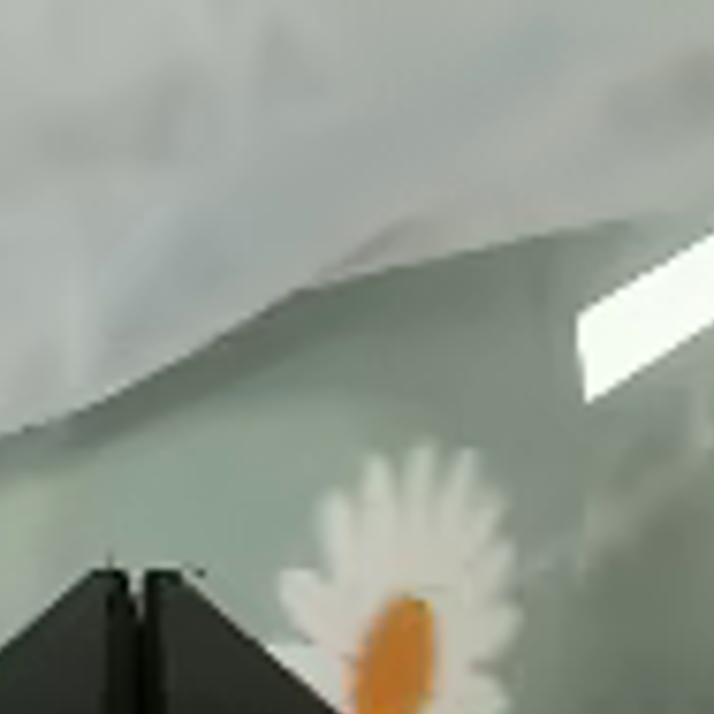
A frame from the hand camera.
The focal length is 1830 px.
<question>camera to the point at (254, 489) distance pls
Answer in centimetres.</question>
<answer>~41.4 cm</answer>
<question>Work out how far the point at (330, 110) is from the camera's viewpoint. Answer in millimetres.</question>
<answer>~422 mm</answer>
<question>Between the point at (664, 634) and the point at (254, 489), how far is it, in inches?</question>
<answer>~9.0 in</answer>
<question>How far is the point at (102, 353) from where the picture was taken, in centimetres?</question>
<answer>~36.7 cm</answer>
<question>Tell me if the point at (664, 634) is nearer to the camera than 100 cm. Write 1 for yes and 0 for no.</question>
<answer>1</answer>
